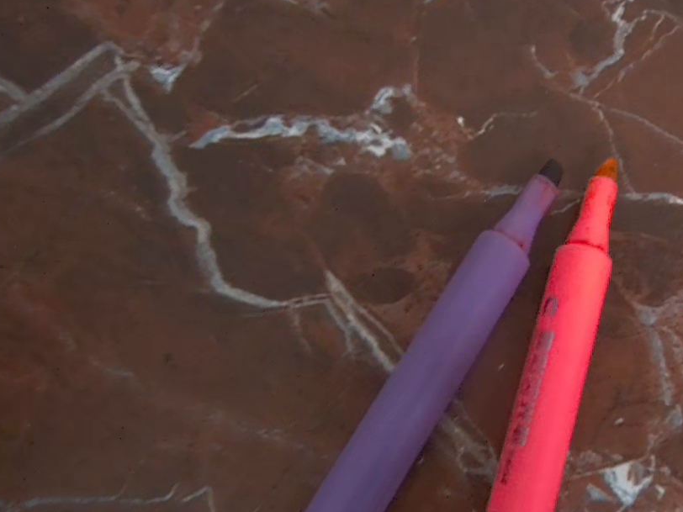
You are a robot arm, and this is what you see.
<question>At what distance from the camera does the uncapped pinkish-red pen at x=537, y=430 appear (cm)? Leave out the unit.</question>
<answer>12.5</answer>
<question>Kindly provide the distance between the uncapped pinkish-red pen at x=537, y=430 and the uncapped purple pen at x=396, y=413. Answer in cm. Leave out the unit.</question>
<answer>3.3</answer>
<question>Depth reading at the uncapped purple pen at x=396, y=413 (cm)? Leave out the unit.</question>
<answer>13.2</answer>
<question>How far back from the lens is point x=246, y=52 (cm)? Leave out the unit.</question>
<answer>17.0</answer>
